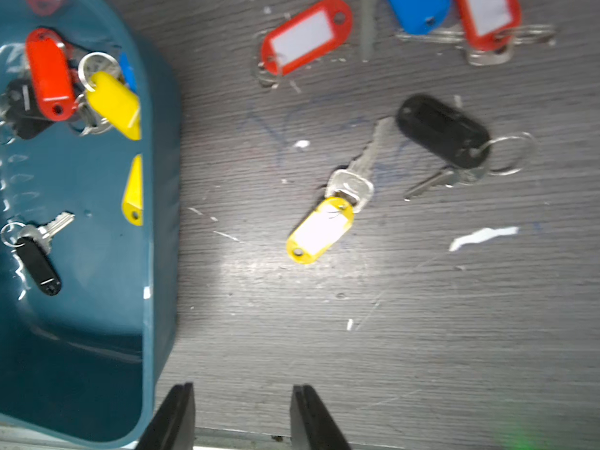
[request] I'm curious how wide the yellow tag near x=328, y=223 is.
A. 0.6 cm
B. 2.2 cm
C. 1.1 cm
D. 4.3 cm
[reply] B
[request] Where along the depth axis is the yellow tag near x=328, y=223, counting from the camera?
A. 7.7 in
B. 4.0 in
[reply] A
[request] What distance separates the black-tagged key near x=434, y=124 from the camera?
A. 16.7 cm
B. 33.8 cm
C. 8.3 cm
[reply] A
